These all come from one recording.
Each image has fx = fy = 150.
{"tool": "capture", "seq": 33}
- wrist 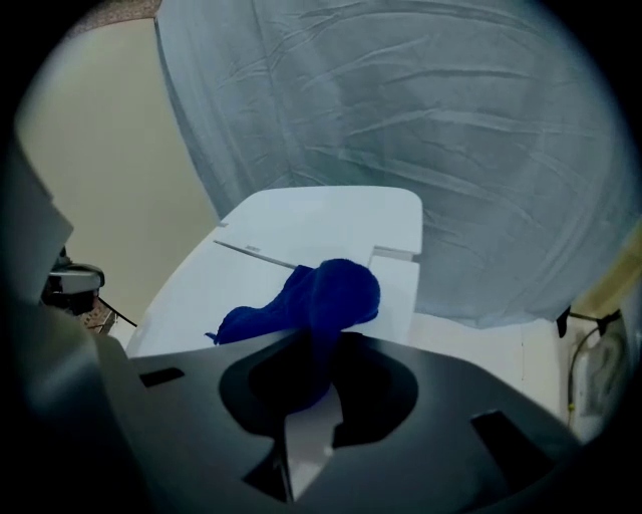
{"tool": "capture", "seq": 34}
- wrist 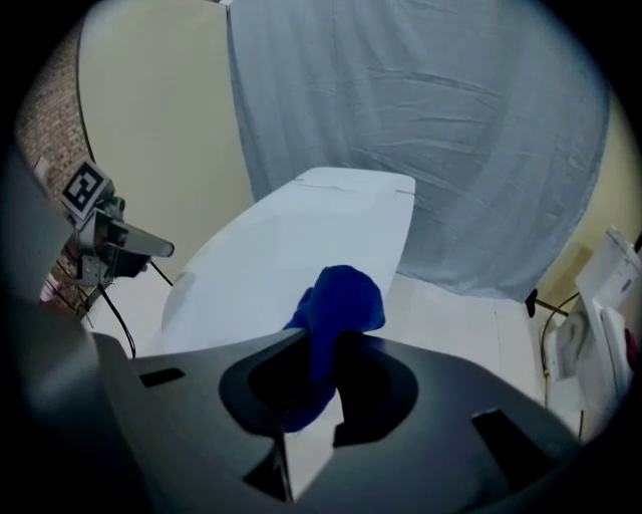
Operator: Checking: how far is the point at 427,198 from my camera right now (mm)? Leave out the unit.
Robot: 516
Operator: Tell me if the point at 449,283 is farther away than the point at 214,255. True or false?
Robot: true
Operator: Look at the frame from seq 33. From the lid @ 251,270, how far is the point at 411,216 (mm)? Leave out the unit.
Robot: 222
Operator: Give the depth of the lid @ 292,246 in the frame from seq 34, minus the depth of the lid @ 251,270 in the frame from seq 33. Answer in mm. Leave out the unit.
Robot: 76
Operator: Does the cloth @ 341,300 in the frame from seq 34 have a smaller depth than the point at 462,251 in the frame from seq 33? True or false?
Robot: true
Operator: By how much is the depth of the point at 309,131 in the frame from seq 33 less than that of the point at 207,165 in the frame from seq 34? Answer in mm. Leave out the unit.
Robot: 361
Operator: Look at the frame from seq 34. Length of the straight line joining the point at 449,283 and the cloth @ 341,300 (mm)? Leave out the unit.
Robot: 812
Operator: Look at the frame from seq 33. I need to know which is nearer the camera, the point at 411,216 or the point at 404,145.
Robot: point at 411,216
